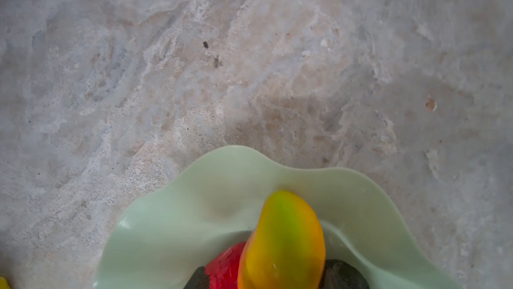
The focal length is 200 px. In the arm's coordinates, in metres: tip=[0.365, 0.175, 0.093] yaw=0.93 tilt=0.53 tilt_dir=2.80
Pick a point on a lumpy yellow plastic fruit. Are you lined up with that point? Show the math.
Lumpy yellow plastic fruit: pixel (281, 267)
Going straight down, the gripper lands at: (276, 270)
Error right in the picture ~ 0.002 m
Error up in the picture ~ 0.002 m
Picture right, in the arm's axes = (cos(yaw), sin(yaw)) = (cos(0.93), sin(0.93)) = (0.598, 0.802)
Picture up, in the arm's axes = (-sin(yaw), cos(yaw)) = (-0.802, 0.598)
Move = error right * picture right + error up * picture up = 0.002 * (0.598, 0.802) + 0.002 * (-0.802, 0.598) = (0.000, 0.003) m
New position = tip + move = (0.365, 0.175) + (0.000, 0.003) = (0.365, 0.178) m
Length of the move = sqrt(0.000**2 + 0.003**2) = 0.003 m
Lined up (within 0.02 m)? 0.003 < 0.02, so yes
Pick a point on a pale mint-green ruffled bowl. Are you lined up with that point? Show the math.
Pale mint-green ruffled bowl: pixel (187, 220)
Going straight down, the gripper lands at: (276, 270)
Error right in the picture ~ -0.072 m
Error up in the picture ~ 0.013 m
Picture right, in the arm's axes = (cos(yaw), sin(yaw)) = (cos(0.93), sin(0.93)) = (0.598, 0.802)
Picture up, in the arm's axes = (-sin(yaw), cos(yaw)) = (-0.802, 0.598)
Move = error right * picture right + error up * picture up = -0.072 * (0.598, 0.802) + 0.013 * (-0.802, 0.598) = (-0.053, -0.050) m
New position = tip + move = (0.365, 0.175) + (-0.053, -0.050) = (0.312, 0.125) m
Length of the move = sqrt((-0.053)**2 + (-0.050)**2) = 0.073 m
Lined up (within 0.02 m)? 0.073 >= 0.02, so no
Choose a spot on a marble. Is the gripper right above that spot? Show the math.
Marble: pixel (403, 76)
Going straight down, the gripper lands at: (276, 270)
Error right in the picture ~ 0.089 m
Error up in the picture ~ 0.113 m
Picture right, in the arm's axes = (cos(yaw), sin(yaw)) = (cos(0.93), sin(0.93)) = (0.598, 0.802)
Picture up, in the arm's axes = (-sin(yaw), cos(yaw)) = (-0.802, 0.598)
Move = error right * picture right + error up * picture up = 0.089 * (0.598, 0.802) + 0.113 * (-0.802, 0.598) = (-0.037, 0.139) m
New position = tip + move = (0.365, 0.175) + (-0.037, 0.139) = (0.328, 0.314) m
Length of the move = sqrt((-0.037)**2 + 0.139**2) = 0.144 m
Lined up (within 0.02 m)? 0.144 >= 0.02, so no
